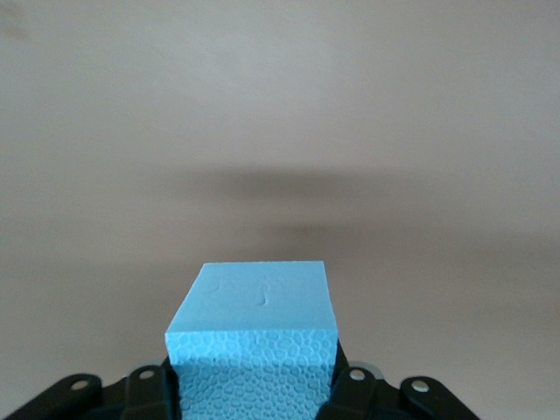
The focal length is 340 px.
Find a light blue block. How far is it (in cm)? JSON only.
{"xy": [251, 336], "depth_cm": 11.4}
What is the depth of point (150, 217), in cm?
37.6
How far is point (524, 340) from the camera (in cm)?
44.8
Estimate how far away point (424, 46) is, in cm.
33.7
